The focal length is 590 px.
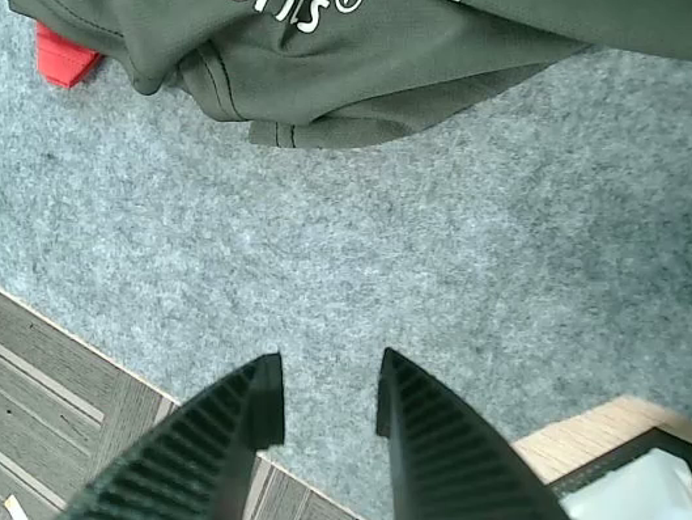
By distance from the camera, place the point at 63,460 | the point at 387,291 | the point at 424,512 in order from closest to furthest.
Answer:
the point at 424,512 → the point at 387,291 → the point at 63,460

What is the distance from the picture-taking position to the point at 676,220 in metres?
0.189

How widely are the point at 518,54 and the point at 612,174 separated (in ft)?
0.160

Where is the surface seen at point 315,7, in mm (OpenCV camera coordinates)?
(-10, -86, 204)

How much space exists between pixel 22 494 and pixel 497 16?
52.20 inches

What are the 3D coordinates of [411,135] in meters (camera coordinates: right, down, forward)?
(0.024, -0.045, 0.217)

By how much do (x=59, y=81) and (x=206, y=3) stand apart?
0.336 feet

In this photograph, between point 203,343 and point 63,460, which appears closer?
point 203,343

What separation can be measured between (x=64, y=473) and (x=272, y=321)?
1091 millimetres

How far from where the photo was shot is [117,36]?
0.782ft

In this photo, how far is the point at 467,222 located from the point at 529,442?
7.9 cm

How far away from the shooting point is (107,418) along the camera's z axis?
1.069 metres

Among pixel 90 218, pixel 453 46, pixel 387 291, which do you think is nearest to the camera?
pixel 453 46

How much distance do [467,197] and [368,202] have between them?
0.121 feet

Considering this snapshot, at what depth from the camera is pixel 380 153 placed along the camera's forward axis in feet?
0.728

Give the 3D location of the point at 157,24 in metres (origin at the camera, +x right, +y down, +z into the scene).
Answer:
(-0.066, -0.083, 0.207)

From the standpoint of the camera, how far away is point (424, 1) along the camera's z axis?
0.615ft

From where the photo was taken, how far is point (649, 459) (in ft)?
0.626

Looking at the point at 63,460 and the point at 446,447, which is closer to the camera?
the point at 446,447

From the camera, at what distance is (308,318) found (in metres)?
0.235

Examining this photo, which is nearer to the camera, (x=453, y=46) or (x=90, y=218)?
(x=453, y=46)

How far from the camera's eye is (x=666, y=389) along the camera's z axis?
191 millimetres

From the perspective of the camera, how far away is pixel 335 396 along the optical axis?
23.2cm
